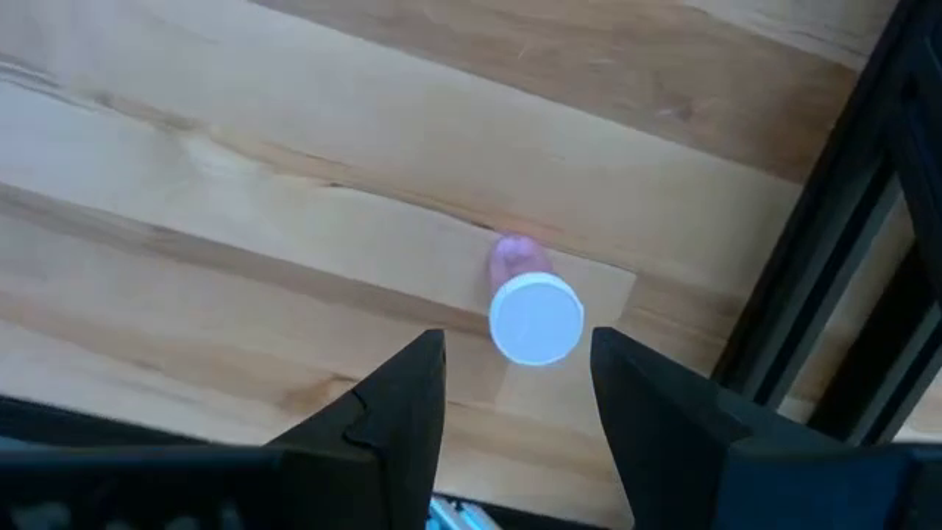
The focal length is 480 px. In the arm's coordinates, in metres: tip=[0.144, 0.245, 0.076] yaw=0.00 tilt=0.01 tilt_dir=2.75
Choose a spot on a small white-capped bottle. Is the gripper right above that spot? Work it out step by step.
Small white-capped bottle: at (537, 315)
Where the gripper would land: (521, 311)
Error right in the image: about 0.004 m
Error up in the image: about -0.001 m
Image right, in the arm's axes = (cos(yaw), sin(yaw)) = (cos(0.00), sin(0.00)) = (1.000, 0.000)
Image up, in the arm's axes = (-sin(yaw), cos(yaw)) = (0.000, 1.000)
Move = error right * image right + error up * image up = 0.004 * (1.000, 0.000) + (-0.001) * (0.000, 1.000) = (0.004, -0.001) m
New position = tip + move = (0.144, 0.245) + (0.004, -0.001) = (0.148, 0.244) m
Distance to move = sqrt(0.004^2 + (-0.001)^2) = 0.004 m
Lined up (within 0.02 m)? 0.004 < 0.02, so yes
